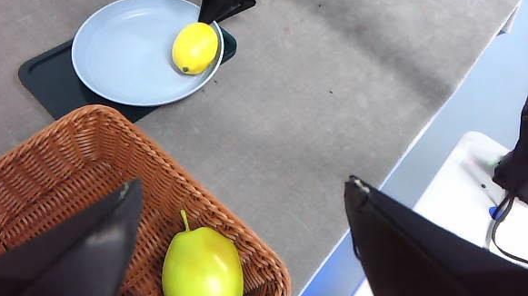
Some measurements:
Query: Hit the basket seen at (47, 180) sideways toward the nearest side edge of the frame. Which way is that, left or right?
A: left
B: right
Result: A
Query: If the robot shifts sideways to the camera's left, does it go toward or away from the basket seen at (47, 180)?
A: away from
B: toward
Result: B
